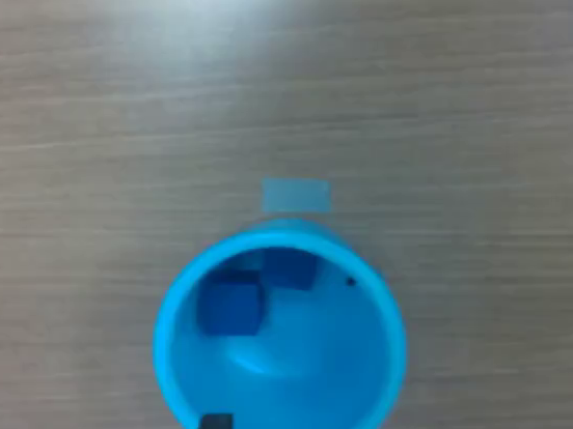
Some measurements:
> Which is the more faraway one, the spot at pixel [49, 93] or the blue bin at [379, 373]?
the spot at pixel [49, 93]
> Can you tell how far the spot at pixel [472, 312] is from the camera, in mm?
roughly 320 millimeters
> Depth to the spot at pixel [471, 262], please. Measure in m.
roughly 0.32 meters
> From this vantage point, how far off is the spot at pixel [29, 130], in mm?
roughly 312 millimeters
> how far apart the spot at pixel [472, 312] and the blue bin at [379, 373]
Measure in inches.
roughly 3 inches
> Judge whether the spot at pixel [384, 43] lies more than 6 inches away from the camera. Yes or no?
yes
